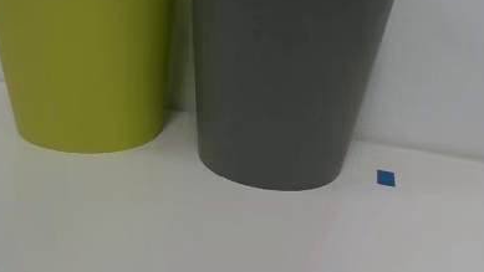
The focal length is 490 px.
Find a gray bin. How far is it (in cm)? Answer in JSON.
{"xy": [286, 52], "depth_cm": 40.2}
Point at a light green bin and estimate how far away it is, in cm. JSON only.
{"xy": [87, 15], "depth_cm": 44.0}
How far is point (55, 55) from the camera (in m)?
0.46
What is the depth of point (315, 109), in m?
0.43
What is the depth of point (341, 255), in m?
0.39
